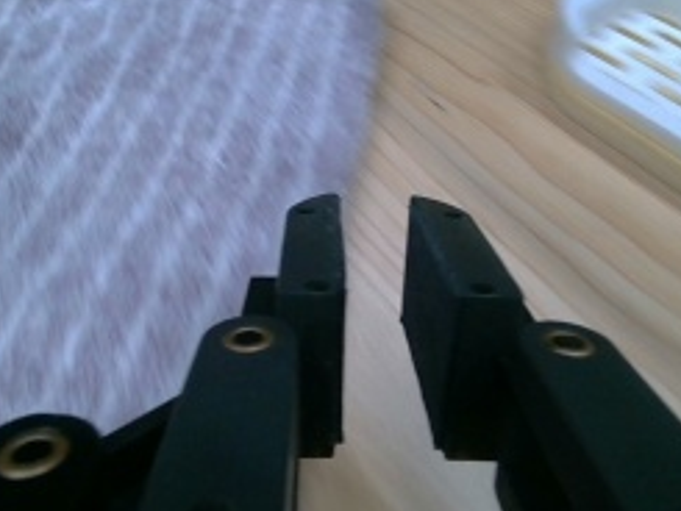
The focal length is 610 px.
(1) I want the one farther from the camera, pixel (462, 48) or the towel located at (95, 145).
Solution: pixel (462, 48)
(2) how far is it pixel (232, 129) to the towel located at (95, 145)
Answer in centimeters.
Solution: 4.2
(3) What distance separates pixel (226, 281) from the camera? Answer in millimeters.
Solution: 158
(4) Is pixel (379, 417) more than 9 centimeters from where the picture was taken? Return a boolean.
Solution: True
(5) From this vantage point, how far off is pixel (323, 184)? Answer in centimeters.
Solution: 17.8
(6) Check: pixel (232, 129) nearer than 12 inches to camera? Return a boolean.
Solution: True
